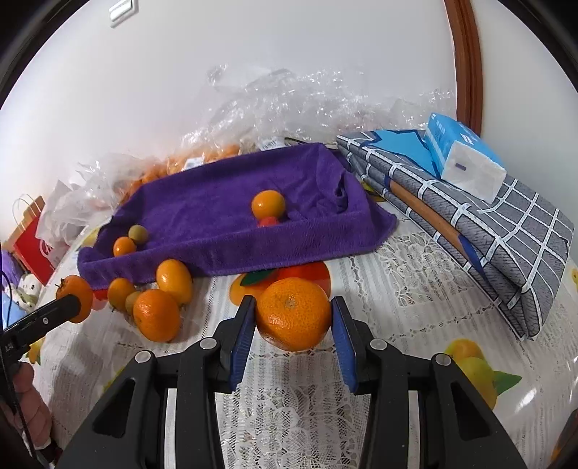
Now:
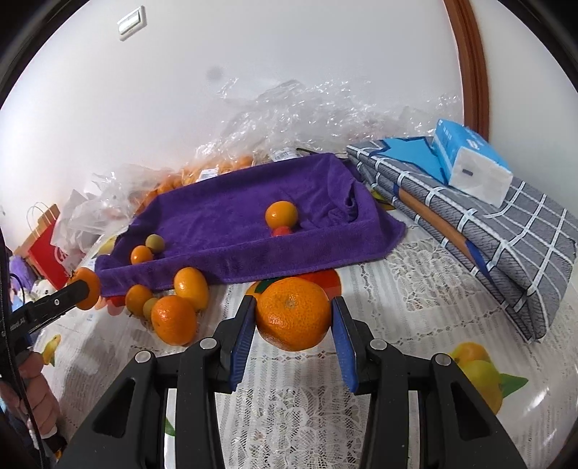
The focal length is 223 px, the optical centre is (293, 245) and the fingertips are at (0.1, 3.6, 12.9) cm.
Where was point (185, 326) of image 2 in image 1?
[168, 321]
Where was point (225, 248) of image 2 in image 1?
[209, 239]
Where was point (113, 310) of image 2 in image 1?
[96, 305]
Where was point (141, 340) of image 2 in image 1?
[124, 337]
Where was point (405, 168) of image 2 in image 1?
[397, 160]
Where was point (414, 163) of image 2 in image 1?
[406, 155]
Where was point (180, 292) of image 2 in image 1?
[162, 286]
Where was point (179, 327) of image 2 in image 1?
[161, 322]
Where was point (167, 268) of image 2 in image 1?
[149, 260]
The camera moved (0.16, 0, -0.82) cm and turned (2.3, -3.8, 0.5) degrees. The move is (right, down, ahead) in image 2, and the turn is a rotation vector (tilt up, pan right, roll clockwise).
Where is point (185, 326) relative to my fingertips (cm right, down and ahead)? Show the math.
Same point in image 1: (168, 321)
Lens distortion: too large to triangulate
Depth by eye ≈ 14.8 cm
Right of the camera ≈ -8.2 cm
Down from the camera ≈ 6.2 cm
From the fingertips = (right, down, depth) - fingertips = (-8.2, 6.2, 14.8) - (0.1, 3.6, 12.9) = (-8.3, 2.6, 1.9) cm
Would the fingertips close on that exact spot? no
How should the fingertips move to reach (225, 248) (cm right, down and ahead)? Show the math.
Same point in image 1: (209, 239)
Lens distortion: small
Corrected for the turn = (209, 239) rotated by (-2.3, 3.8, -0.5) degrees = (226, 249)
Disparity in x = 226 - 225 = 1 px, too small to triangulate
Depth by eye ≈ 18.6 cm
Right of the camera ≈ -5.9 cm
Down from the camera ≈ 0.3 cm
From the fingertips = (right, down, depth) - fingertips = (-5.9, 0.3, 18.6) - (0.1, 3.6, 12.9) = (-6.0, -3.3, 5.7) cm
Would the fingertips close on that exact spot? no
